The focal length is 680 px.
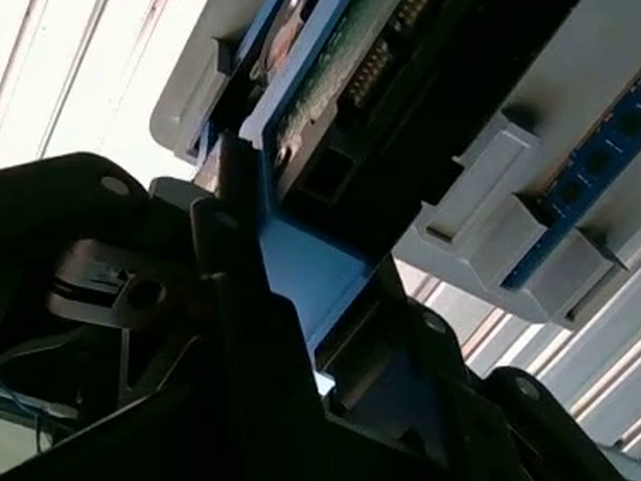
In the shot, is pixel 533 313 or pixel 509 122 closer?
pixel 509 122

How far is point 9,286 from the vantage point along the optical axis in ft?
0.29

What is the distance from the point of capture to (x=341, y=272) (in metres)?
0.12

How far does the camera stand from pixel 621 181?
29.5 centimetres

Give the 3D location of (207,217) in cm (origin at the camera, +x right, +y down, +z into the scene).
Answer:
(-1.9, -0.4, 11.0)

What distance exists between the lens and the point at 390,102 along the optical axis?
10.8 cm

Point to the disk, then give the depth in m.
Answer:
[416, 0], 0.105 m

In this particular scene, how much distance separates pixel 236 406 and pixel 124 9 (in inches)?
8.01

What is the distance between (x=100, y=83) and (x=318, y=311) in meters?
0.17

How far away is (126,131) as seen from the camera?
0.859 ft

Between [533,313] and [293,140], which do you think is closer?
[293,140]

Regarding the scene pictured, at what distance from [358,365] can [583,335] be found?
24.9 cm

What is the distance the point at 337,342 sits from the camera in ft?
0.43

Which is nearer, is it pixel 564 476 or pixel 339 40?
pixel 564 476

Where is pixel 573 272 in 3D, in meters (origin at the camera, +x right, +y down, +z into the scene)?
(0.105, 0.014, 0.299)

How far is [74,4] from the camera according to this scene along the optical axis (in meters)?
0.23

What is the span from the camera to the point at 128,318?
0.348 feet

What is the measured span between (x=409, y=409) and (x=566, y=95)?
0.20 m
